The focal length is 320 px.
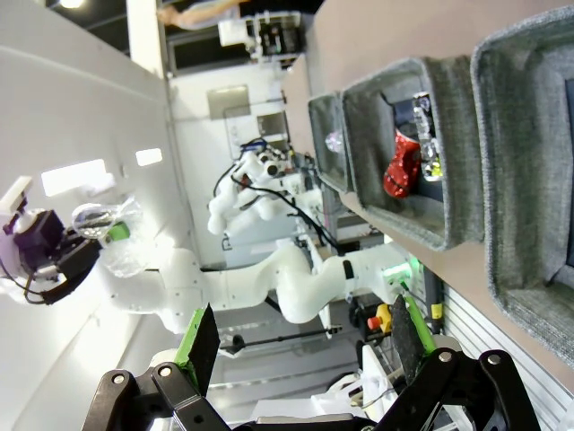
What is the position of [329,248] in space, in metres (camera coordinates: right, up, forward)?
(0.292, -0.167, 2.173)

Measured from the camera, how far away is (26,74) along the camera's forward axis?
159.1cm

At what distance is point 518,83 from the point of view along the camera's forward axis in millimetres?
208

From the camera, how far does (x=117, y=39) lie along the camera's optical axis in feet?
14.21

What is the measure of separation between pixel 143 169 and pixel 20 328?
2767 mm

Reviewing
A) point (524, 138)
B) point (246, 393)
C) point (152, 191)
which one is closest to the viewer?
point (524, 138)

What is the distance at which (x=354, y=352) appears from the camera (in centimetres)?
367.3

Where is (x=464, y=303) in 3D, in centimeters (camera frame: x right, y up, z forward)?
(39.4, -17.8, 63.7)

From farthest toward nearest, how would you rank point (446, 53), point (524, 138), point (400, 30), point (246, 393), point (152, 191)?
point (152, 191), point (246, 393), point (400, 30), point (446, 53), point (524, 138)

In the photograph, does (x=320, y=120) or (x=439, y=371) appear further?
(x=320, y=120)

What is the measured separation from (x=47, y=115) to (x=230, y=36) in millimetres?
3201

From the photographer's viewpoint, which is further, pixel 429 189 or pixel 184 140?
pixel 184 140

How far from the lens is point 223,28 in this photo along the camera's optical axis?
13.625ft

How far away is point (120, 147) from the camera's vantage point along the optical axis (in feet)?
10.50

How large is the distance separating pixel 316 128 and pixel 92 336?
2.19 m

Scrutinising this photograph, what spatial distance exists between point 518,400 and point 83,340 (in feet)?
8.21

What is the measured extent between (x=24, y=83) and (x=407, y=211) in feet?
8.05

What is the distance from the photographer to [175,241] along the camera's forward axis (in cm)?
448.9

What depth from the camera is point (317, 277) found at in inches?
34.50

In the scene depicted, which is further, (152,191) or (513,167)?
(152,191)

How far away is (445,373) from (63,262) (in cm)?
42.1

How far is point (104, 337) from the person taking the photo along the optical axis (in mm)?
2186

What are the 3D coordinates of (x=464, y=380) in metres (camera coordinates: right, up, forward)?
(0.057, -0.050, 0.085)
